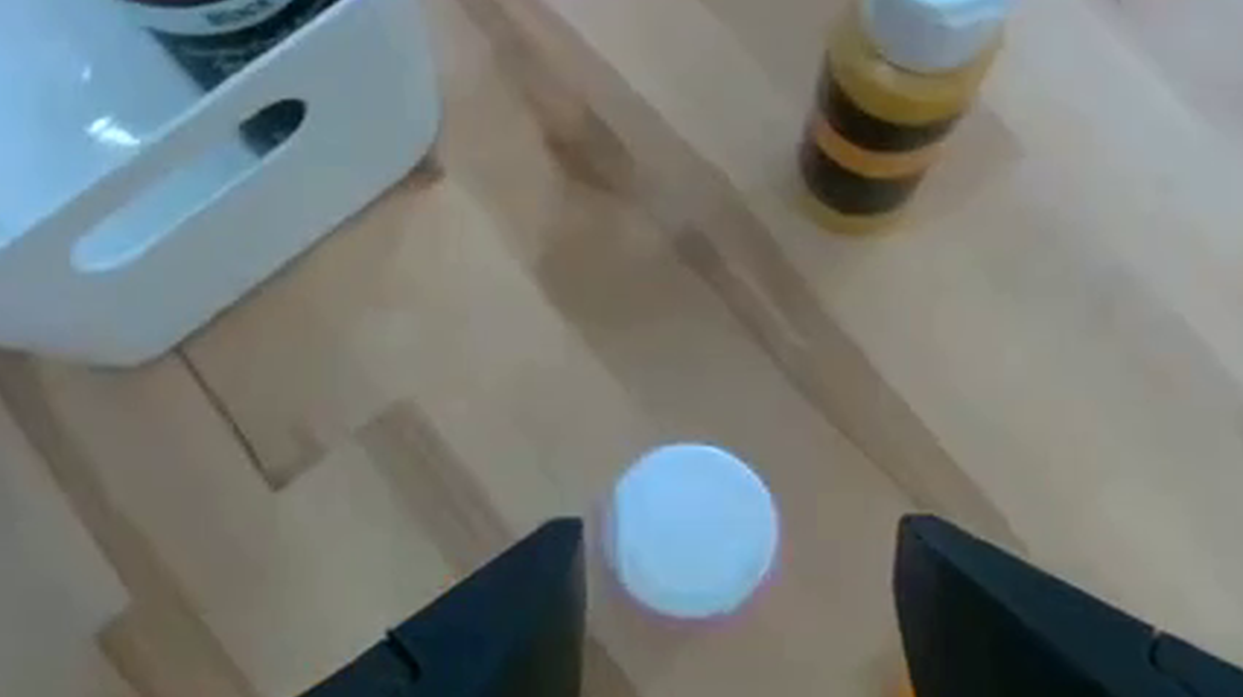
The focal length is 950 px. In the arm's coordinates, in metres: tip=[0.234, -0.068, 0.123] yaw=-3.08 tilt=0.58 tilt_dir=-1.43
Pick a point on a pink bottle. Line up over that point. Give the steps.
Pink bottle: at (692, 526)
Where the gripper would land: (754, 574)
Offset right in the picture ≈ -0.009 m
Offset up in the picture ≈ 0.008 m
Picture right, in the arm's axes = (cos(yaw), sin(yaw)) = (cos(-3.08), sin(-3.08)) = (-0.998, -0.062)
Picture up, in the arm's axes = (-sin(yaw), cos(yaw)) = (0.062, -0.998)
Move = offset right × picture right + offset up × picture up = -0.009 × (-0.998, -0.062) + 0.008 × (0.062, -0.998) = (0.009, -0.007) m
Goal = tip + move = (0.234, -0.068) + (0.009, -0.007) = (0.243, -0.075) m
Length of the move = √(0.009² + (-0.007)²) = 0.011 m
Lined up before the move (within 0.02 m)? 0.011 < 0.02, so yes
